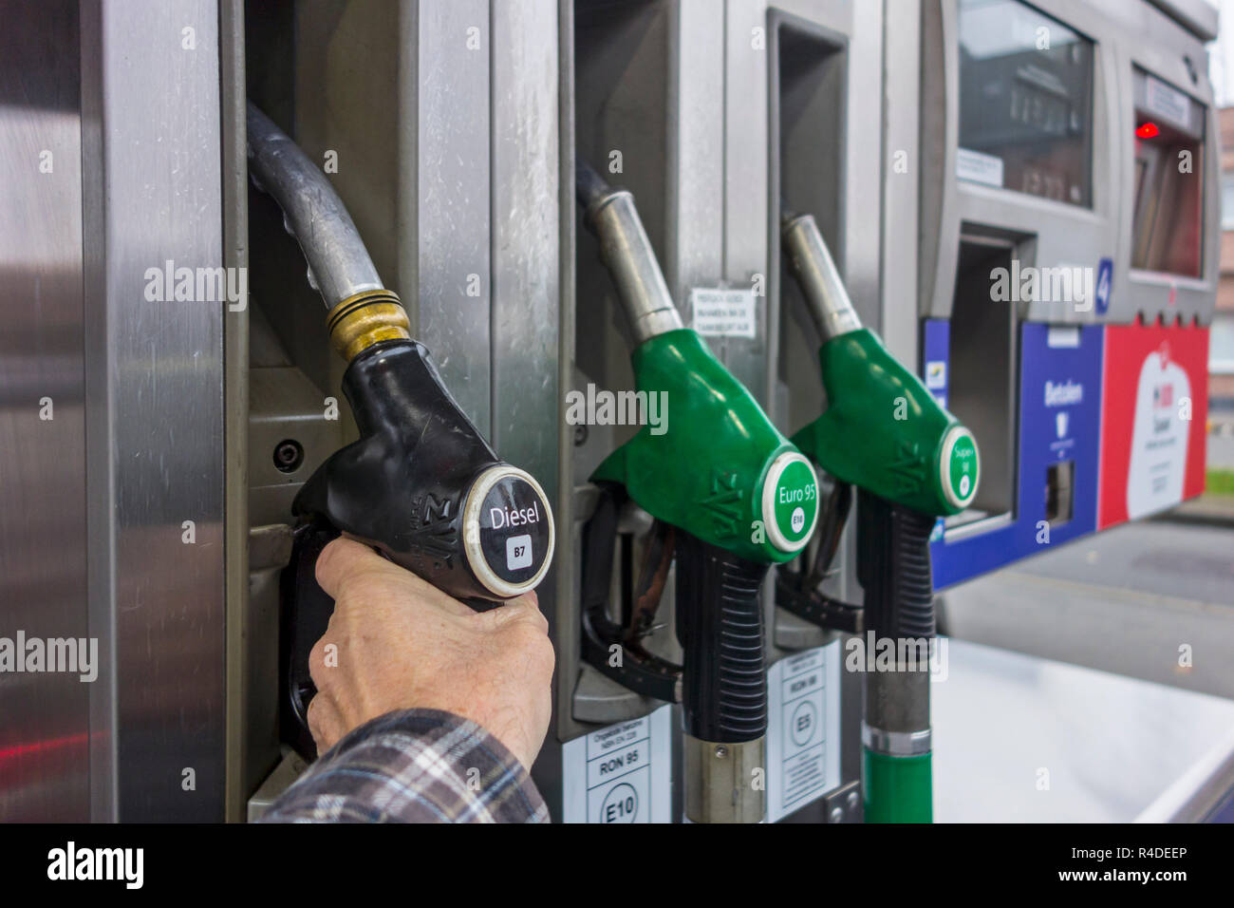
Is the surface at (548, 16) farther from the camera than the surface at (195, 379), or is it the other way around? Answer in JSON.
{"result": "surface at (548, 16)"}
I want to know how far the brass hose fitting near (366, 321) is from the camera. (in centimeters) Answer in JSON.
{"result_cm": 76.6}
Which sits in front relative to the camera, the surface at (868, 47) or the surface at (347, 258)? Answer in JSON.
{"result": "surface at (347, 258)"}
